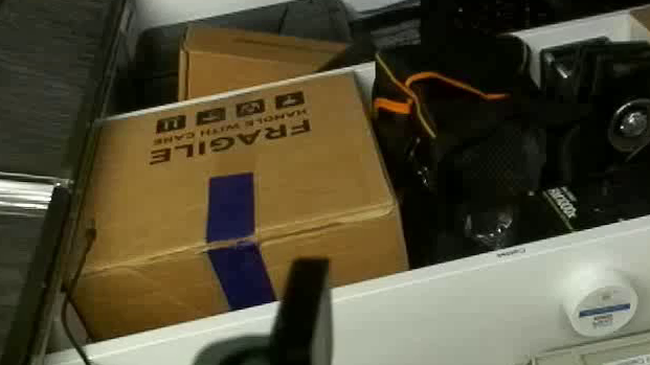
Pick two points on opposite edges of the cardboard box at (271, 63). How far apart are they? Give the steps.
True span ≈ 19.7 cm
Opposite edges: (180, 63), (327, 63)
Apparent span = 327 − 180 = 147 px
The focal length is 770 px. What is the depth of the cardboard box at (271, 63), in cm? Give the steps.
Distance from the camera = focal length × true span / apparent span = 770 × 19.7 / 147 = 103.2 cm
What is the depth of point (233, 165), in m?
0.847
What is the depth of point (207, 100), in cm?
97.6
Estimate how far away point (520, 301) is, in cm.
70.3
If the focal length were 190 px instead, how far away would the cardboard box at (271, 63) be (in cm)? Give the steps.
Distance from the camera = focal length × true span / apparent span = 190 × 19.7 / 147 = 25.5 cm
